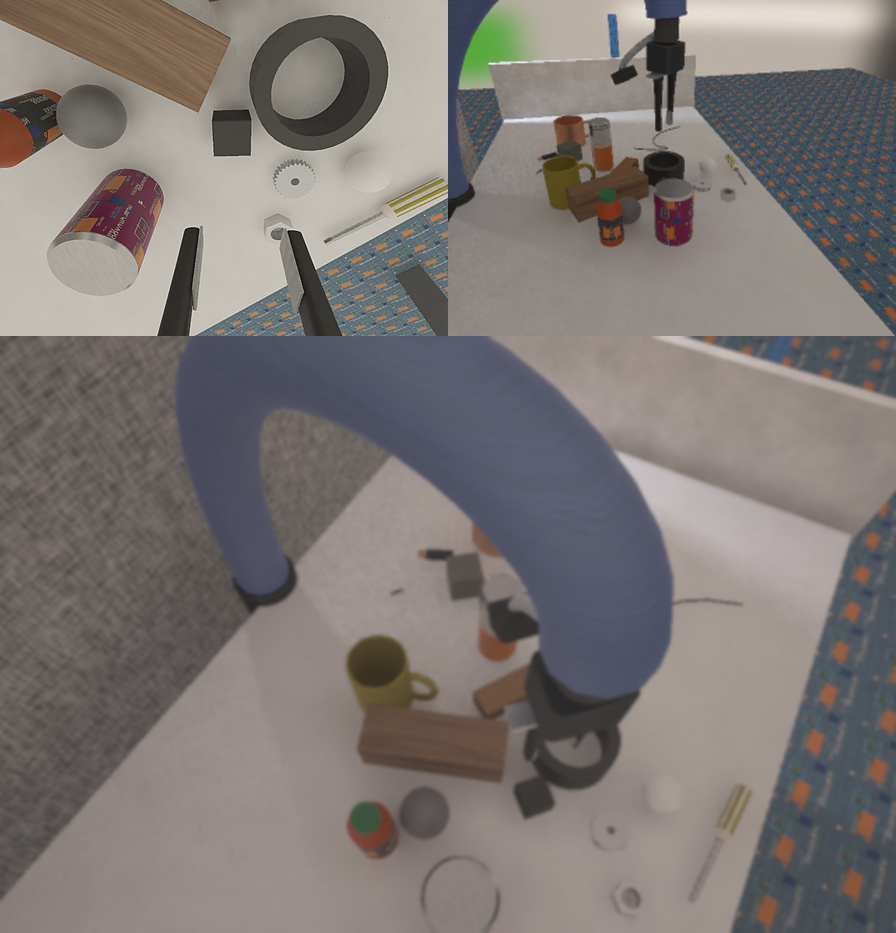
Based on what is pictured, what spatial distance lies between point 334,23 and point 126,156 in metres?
0.23

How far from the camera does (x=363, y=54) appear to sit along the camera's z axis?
0.19 meters

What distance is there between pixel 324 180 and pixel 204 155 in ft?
0.46

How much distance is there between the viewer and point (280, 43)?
0.19m

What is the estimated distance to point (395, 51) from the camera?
0.23m

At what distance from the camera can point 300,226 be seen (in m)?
0.33

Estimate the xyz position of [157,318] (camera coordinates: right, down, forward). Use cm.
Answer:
(-10.9, 24.9, 42.4)

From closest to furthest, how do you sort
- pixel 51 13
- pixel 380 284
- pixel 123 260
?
pixel 51 13 < pixel 123 260 < pixel 380 284

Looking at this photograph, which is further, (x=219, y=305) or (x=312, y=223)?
(x=219, y=305)

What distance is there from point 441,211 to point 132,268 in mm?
1823

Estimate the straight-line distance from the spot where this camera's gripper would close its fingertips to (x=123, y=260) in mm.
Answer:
133

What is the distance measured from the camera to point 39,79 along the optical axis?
246 mm

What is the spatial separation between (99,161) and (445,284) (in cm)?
235.1

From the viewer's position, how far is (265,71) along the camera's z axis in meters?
0.20

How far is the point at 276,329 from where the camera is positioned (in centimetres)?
201.7

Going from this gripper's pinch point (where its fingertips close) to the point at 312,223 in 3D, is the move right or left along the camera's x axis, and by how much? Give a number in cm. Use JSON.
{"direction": "right", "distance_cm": 10.4}

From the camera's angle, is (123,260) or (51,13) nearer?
(51,13)

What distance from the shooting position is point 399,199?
297 millimetres

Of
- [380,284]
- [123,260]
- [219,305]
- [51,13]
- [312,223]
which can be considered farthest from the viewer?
[380,284]

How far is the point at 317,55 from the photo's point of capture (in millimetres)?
234

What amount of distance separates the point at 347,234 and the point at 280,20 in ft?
0.83

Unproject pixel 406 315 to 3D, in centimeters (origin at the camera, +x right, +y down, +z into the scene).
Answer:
(136.4, 110.3, 192.2)

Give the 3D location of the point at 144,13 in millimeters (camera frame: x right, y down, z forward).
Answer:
(-53, -103, 171)

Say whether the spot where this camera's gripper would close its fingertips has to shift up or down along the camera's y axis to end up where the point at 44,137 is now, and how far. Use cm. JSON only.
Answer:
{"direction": "up", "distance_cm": 5.8}

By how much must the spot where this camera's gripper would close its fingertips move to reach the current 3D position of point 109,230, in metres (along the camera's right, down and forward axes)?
(-0.099, 0.018, 0.088)

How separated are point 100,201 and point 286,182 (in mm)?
188
